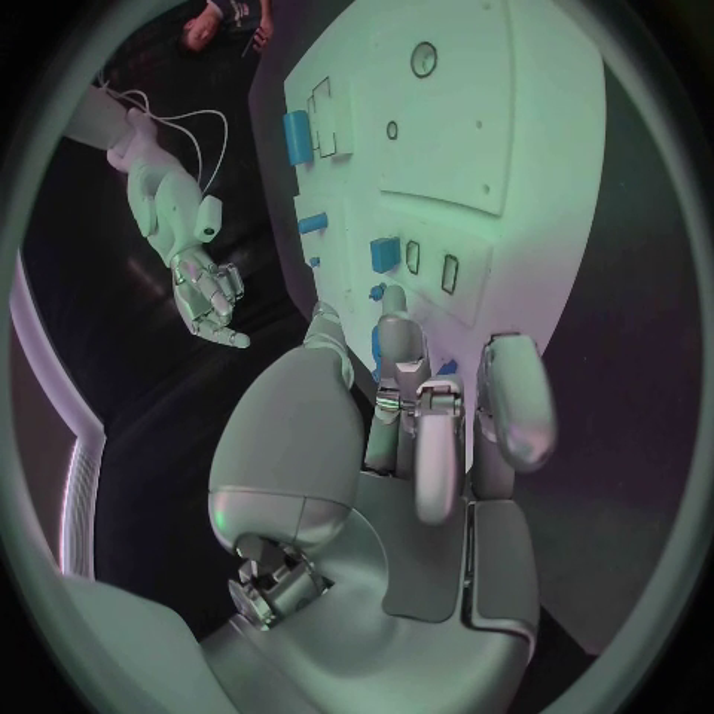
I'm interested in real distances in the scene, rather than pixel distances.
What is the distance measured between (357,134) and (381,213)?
7.2cm

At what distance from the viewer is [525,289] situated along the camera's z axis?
0.096 metres

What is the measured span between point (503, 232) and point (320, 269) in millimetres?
279

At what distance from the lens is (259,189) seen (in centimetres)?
80.3

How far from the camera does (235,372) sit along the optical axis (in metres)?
0.820

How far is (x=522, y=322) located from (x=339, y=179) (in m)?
0.220

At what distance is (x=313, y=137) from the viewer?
0.192 meters

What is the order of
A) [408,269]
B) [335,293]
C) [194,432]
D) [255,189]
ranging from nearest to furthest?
[408,269] → [335,293] → [194,432] → [255,189]

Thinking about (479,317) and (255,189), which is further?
(255,189)

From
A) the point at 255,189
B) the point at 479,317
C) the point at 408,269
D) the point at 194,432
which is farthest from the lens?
the point at 255,189

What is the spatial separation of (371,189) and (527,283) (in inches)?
6.01

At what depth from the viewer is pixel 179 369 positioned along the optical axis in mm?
903

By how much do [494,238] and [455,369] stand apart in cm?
9.7

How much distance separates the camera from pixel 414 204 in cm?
14.1

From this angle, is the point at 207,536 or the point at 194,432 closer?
the point at 207,536

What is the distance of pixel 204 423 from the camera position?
0.655 m

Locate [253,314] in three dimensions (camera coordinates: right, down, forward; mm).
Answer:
(-659, -213, 1129)

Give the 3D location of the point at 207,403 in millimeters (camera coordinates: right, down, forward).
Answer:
(-665, 160, 718)

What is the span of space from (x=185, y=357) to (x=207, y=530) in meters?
0.934

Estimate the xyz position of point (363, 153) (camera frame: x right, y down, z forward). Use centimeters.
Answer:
(0.3, -15.7, 15.7)

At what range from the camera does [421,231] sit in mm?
139

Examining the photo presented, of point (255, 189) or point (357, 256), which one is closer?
point (357, 256)

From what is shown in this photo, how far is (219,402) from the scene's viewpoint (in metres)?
0.716
